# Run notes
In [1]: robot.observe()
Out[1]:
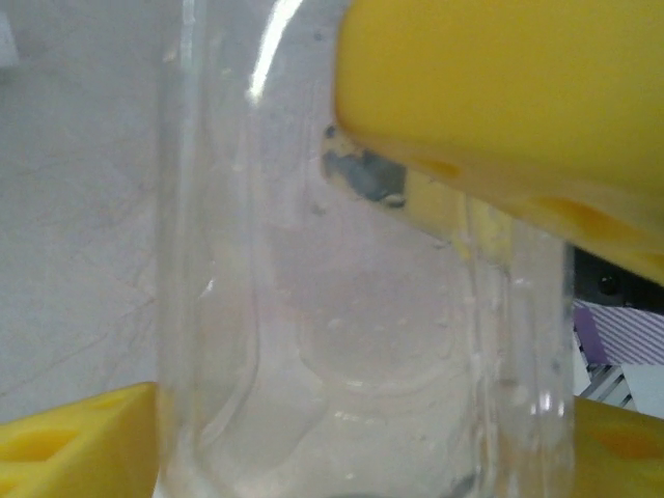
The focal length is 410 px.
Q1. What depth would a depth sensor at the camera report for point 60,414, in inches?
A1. 2.9 inches.

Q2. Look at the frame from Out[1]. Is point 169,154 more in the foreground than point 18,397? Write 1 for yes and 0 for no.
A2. 0

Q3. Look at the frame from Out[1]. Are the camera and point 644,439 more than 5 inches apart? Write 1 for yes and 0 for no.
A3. 0

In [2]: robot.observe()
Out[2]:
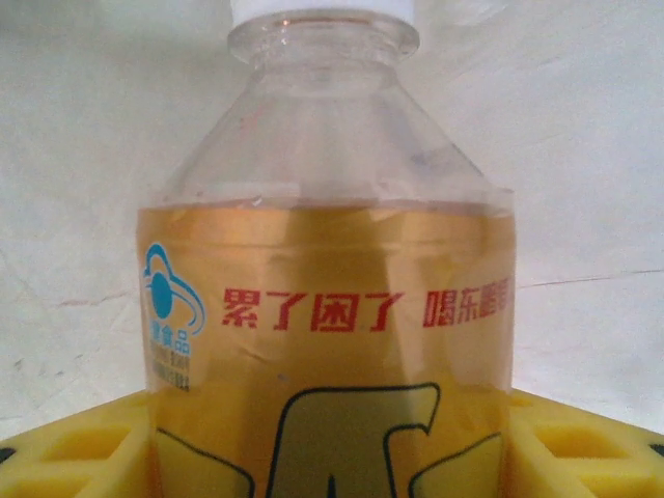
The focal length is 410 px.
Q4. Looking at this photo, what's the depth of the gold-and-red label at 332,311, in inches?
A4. 2.2 inches.

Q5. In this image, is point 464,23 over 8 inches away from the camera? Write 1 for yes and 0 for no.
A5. 0

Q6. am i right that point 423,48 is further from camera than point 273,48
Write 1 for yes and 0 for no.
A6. 1

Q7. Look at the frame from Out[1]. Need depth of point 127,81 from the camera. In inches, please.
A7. 12.2 inches.

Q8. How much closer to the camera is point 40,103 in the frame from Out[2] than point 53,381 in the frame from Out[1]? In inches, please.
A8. 4.0 inches.

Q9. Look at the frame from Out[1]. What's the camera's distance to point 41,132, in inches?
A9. 10.7 inches.

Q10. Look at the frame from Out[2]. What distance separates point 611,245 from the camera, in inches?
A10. 6.0 inches.

